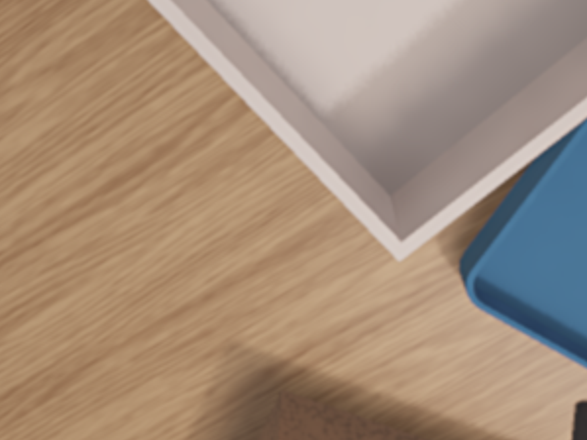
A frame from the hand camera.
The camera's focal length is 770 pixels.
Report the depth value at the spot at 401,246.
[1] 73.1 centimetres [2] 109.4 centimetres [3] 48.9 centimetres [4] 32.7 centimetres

[4] 32.7 centimetres

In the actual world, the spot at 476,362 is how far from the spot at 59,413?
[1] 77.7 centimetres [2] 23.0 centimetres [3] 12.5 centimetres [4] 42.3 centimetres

[2] 23.0 centimetres

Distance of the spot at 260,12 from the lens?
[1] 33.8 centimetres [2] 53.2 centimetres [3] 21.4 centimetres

[1] 33.8 centimetres

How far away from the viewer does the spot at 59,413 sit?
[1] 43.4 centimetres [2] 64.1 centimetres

[1] 43.4 centimetres

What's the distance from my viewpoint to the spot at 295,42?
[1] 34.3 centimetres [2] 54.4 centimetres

[1] 34.3 centimetres

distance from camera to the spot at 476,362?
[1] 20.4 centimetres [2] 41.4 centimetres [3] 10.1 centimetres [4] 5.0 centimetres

[2] 41.4 centimetres

